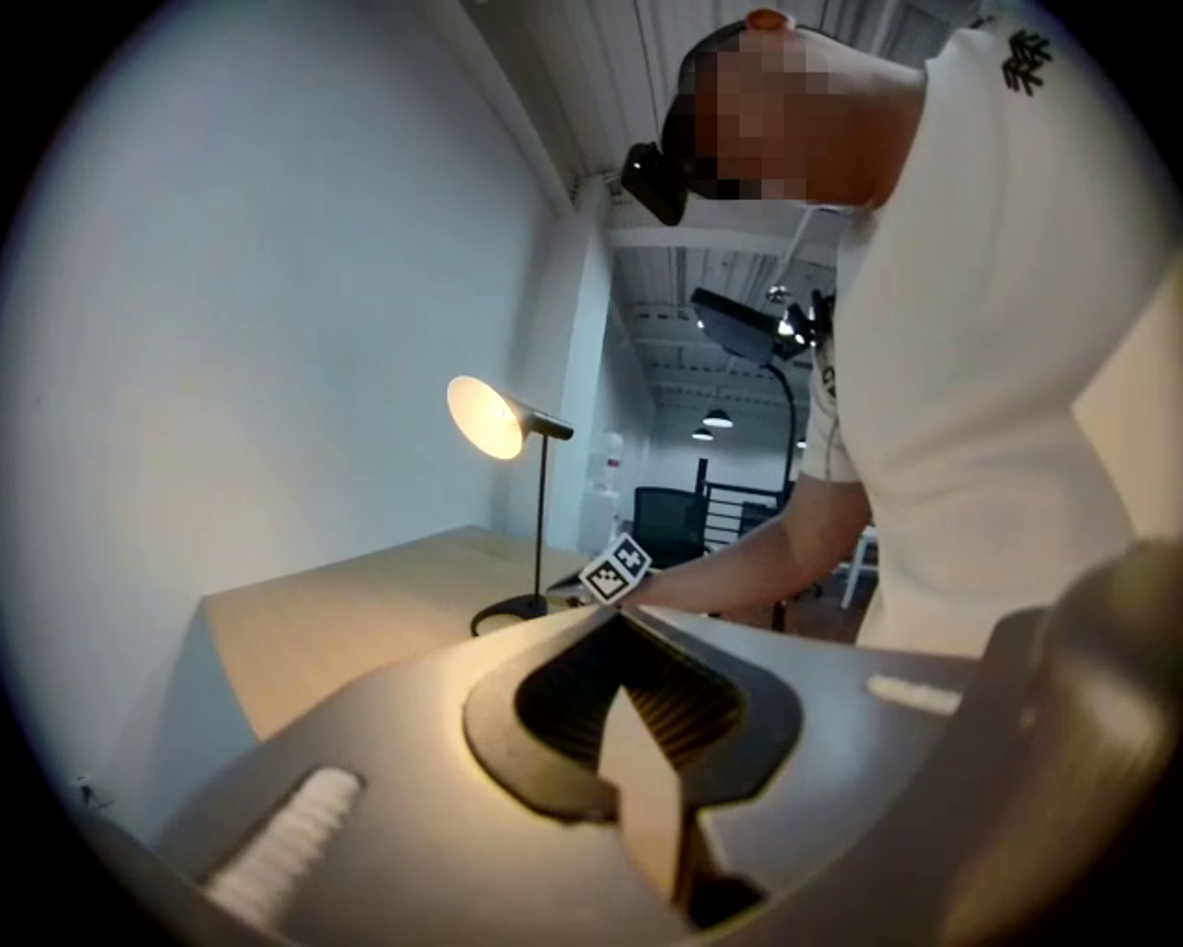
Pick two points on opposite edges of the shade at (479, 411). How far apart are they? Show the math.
True span ≈ 15.3 cm
Endpoints: (451, 382), (518, 450)
Apparent span = √((518 − 451)² + (450 − 382)²) = 95 px
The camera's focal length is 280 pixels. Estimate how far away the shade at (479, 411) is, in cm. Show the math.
Distance from the camera = focal length × true span ÷ apparent span = 280 × 15.3 ÷ 95 = 45.1 cm
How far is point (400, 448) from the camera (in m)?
0.758
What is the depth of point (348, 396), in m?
0.566
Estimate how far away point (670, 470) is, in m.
4.110
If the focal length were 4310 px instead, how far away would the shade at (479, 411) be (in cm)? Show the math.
Distance from the camera = focal length × true span ÷ apparent span = 4310 × 15.3 ÷ 95 = 694.1 cm
